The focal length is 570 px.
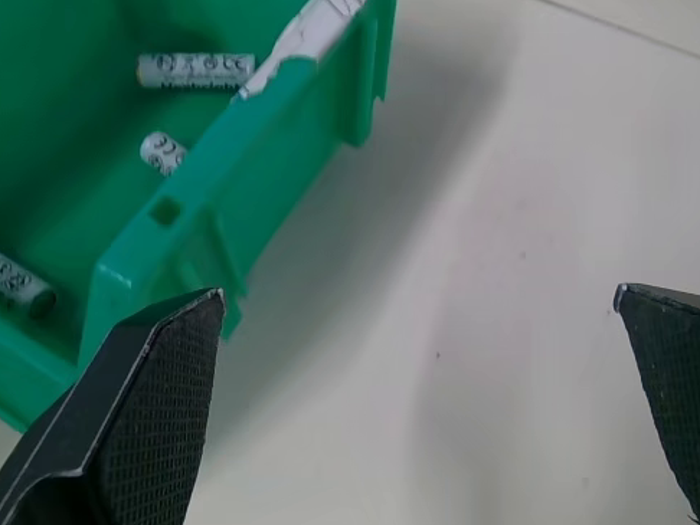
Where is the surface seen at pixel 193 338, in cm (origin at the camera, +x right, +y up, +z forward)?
(-2.3, -1.1, 8.4)

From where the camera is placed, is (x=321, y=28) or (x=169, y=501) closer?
(x=169, y=501)

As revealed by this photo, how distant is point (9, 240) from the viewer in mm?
213

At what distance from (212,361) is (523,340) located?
142 mm

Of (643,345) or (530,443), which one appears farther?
(530,443)

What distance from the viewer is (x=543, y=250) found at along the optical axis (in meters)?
0.225

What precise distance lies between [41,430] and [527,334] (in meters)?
0.176

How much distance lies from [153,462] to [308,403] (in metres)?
0.126

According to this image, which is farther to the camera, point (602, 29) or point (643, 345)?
point (602, 29)

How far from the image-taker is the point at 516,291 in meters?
0.215

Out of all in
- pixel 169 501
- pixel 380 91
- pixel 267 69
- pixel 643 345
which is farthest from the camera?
pixel 380 91

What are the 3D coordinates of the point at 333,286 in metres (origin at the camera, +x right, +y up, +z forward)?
(-0.006, -0.009, 0.213)

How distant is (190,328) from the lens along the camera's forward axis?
0.083 m

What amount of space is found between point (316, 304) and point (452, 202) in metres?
0.073

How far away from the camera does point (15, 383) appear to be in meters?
0.152

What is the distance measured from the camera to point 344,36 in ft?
0.555

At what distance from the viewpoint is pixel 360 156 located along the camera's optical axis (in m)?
0.242

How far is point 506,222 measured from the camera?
23.1 cm

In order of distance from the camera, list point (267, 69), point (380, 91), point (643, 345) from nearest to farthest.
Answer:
point (643, 345)
point (267, 69)
point (380, 91)

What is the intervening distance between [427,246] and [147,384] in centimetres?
16.7

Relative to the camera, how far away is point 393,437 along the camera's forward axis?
0.611 feet

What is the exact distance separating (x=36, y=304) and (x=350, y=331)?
0.110 metres

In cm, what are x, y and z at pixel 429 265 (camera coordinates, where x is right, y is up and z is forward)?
(3.1, -0.1, 22.0)
